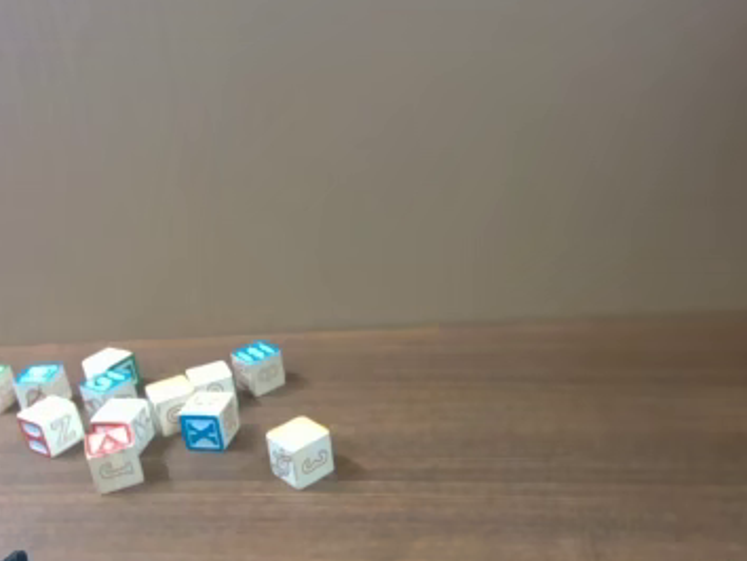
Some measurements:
A grasp on the bird cube at column 209, row 414 requires a jaw opening of about 38 mm.
